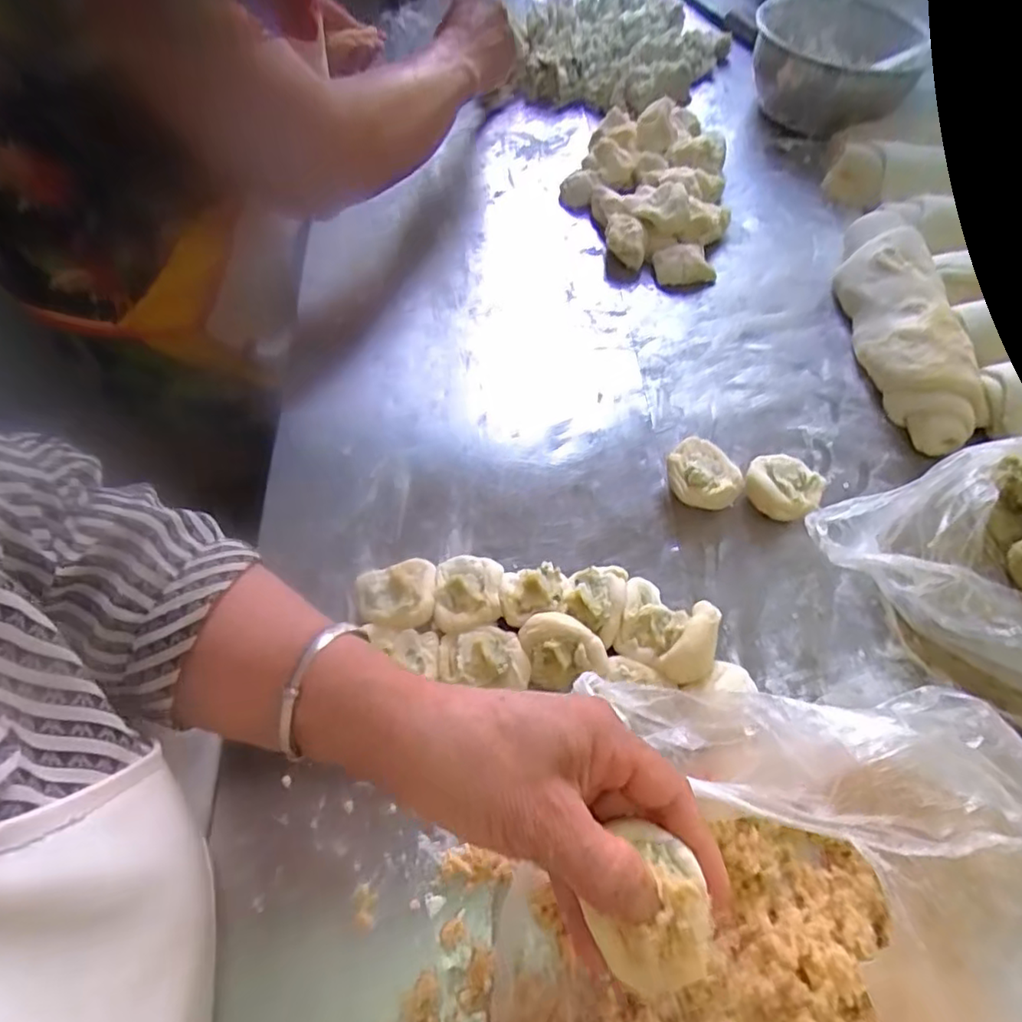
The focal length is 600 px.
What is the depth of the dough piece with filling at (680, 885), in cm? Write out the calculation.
Opposite edges: (647, 822), (647, 999)
Real span ≈ 7.2 cm
Span in the image = 999 − 822 = 177 px
Depth = focal length × real span / span in the image = 600 × 7.2 / 177 = 24.4 cm
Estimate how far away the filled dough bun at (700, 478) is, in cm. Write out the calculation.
Opposite edges: (666, 474), (743, 475)
Real span ≈ 5.5 cm
Span in the image = √((743 − 666)² + (475 − 474)²) = 77 px
Depth = focal length × real span / span in the image = 600 × 5.5 / 77 = 42.9 cm
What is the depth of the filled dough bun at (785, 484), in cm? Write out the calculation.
Opposite edges: (745, 488), (825, 488)
Real span ≈ 5.7 cm
Span in the image = 825 − 745 = 80 px
Depth = focal length × real span / span in the image = 600 × 5.7 / 80 = 42.8 cm
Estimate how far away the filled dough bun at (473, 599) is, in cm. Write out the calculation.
Opposite edges: (465, 554), (465, 631)
Real span ≈ 4.9 cm
Span in the image = 631 − 554 = 77 px
Depth = focal length × real span / span in the image = 600 × 4.9 / 77 = 38.2 cm
